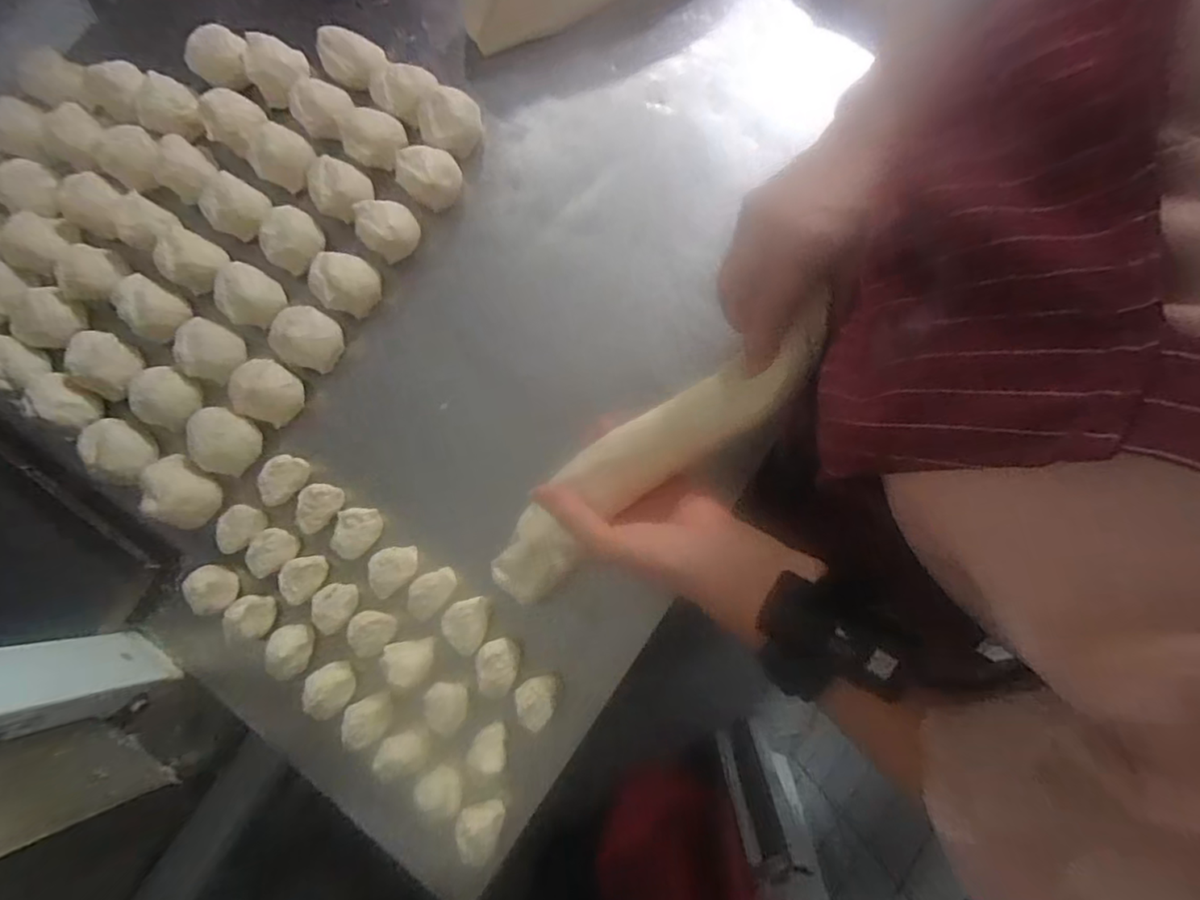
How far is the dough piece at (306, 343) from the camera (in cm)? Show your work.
Endpoints: (267, 339), (344, 339)
Physical span ≈ 6.3 cm
Apparent span = 344 - 267 = 77 px
Focal length ≈ 590 px
Distance = focal length × physical span / apparent span = 590 × 6.3 / 77 = 48.3 cm
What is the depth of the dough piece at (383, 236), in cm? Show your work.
Endpoints: (354, 231), (421, 231)
Physical span ≈ 5.6 cm
Apparent span = 421 - 354 = 67 px
Distance = focal length × physical span / apparent span = 590 × 5.6 / 67 = 49.3 cm
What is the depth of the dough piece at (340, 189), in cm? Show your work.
Endpoints: (316, 158), (372, 199)
Physical span ≈ 5.9 cm
Apparent span = √((372 - 316)² + (199 - 158)²) = 69 px
Distance = focal length × physical span / apparent span = 590 × 5.9 / 69 = 50.4 cm
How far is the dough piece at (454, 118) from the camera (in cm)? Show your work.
Endpoints: (418, 105), (483, 138)
Physical span ≈ 6.2 cm
Apparent span = √((483 - 418)² + (138 - 105)²) = 73 px
Distance = focal length × physical span / apparent span = 590 × 6.2 / 73 = 50.1 cm
